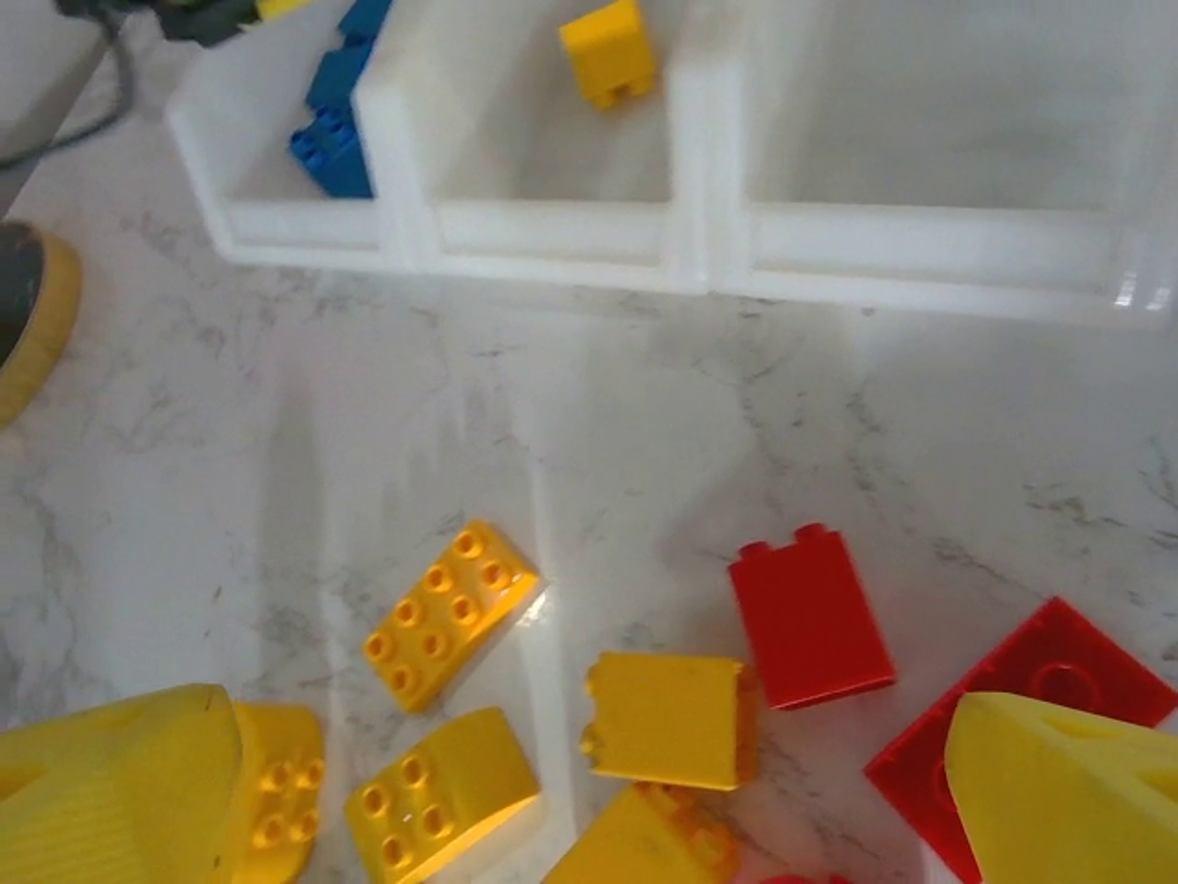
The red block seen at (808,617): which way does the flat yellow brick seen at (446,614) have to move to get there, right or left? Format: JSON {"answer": "right"}
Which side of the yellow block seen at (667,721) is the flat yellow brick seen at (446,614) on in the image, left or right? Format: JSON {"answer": "left"}
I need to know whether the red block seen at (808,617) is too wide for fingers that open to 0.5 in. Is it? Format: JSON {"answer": true}
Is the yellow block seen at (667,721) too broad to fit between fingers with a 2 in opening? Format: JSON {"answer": false}
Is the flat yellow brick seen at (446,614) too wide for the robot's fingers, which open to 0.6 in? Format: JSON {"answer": true}
